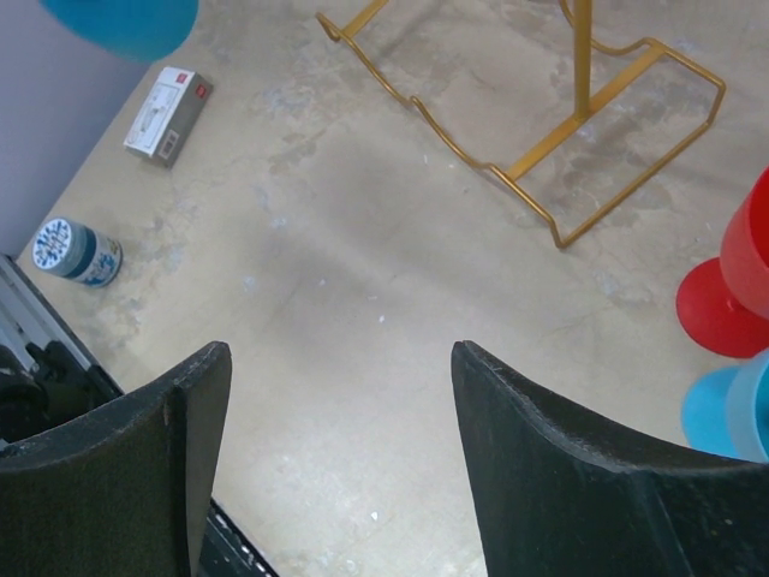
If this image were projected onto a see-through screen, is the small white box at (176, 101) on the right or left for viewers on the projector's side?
Left
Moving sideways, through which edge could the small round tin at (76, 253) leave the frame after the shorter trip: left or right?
Left
